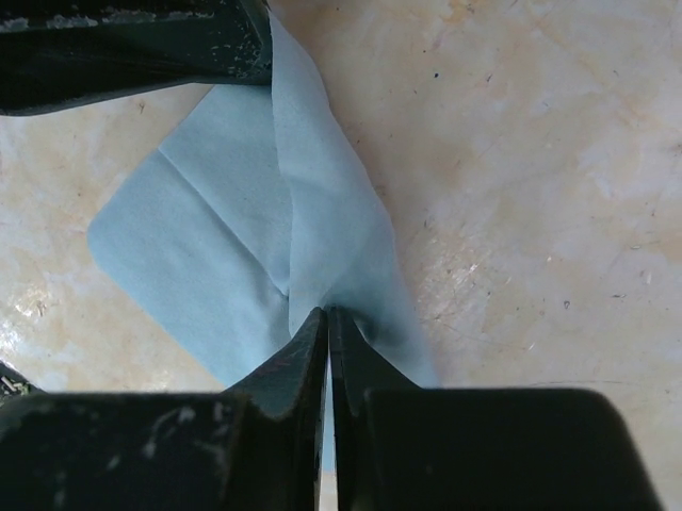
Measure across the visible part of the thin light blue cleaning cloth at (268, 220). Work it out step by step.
Real size: about 12.9 cm
Endpoints: (175, 130), (436, 381)
Size in pixels = sqrt((436 - 175)^2 + (381 - 130)^2) = 362 px
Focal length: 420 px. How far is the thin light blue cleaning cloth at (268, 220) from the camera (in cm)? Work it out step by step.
Depth = focal length * real size / size in pixels = 420 * 12.9 / 362 = 15.0 cm
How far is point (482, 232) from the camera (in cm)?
14.2
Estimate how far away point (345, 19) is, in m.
0.131
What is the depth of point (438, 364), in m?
0.154
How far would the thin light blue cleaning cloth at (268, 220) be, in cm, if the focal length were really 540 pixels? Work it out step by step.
Depth = focal length * real size / size in pixels = 540 * 12.9 / 362 = 19.2 cm
